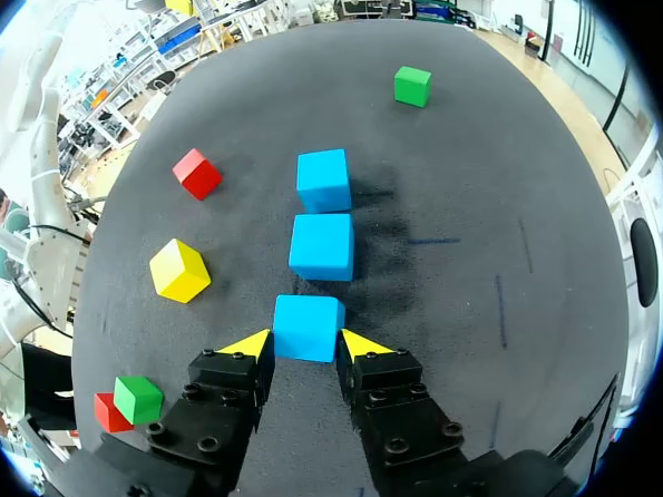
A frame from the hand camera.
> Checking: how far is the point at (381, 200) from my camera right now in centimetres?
Judging by eye, the point at (381, 200) is 15.5 cm from the camera.
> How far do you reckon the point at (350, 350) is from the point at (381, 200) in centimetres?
As the crow flies, the point at (350, 350) to the point at (381, 200) is 10.4 cm.
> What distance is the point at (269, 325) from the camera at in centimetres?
The photo places the point at (269, 325) at a depth of 13.5 cm.
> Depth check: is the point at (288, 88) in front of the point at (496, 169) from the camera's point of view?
no
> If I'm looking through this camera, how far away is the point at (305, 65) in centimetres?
From the viewpoint of this photo, the point at (305, 65) is 25.2 cm away.
